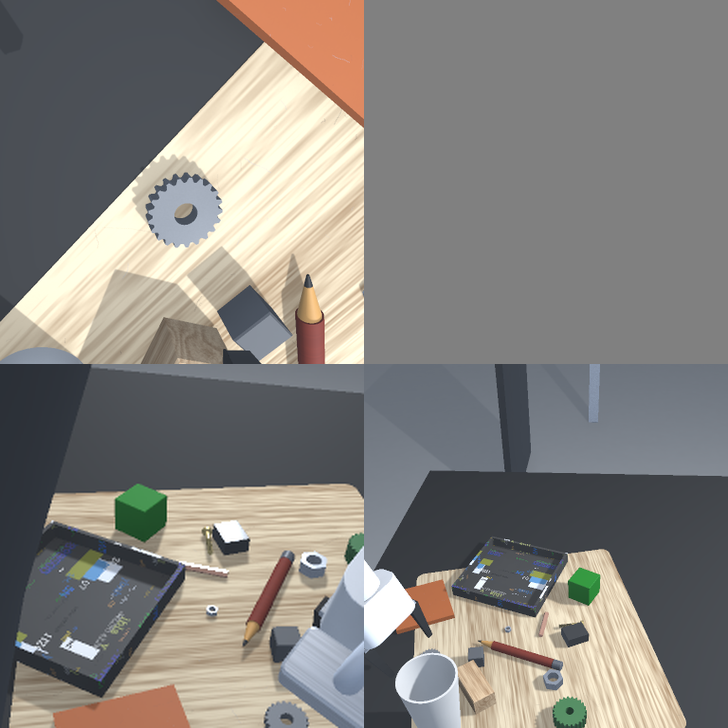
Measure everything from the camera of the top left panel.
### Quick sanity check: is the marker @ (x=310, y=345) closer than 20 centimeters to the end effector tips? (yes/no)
Yes

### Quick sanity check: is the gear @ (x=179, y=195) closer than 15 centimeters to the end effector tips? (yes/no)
Yes

